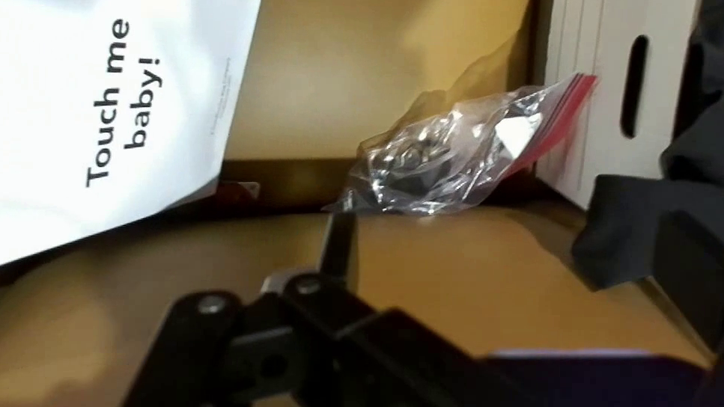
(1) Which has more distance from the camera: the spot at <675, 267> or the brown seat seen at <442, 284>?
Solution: brown seat seen at <442, 284>
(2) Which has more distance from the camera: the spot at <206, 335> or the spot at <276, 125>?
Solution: spot at <276, 125>
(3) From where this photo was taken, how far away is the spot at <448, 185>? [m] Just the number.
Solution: 0.606
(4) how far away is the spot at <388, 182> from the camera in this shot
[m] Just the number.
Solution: 0.621
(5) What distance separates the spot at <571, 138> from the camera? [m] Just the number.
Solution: 0.646
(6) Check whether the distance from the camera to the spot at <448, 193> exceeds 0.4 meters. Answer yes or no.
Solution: Yes
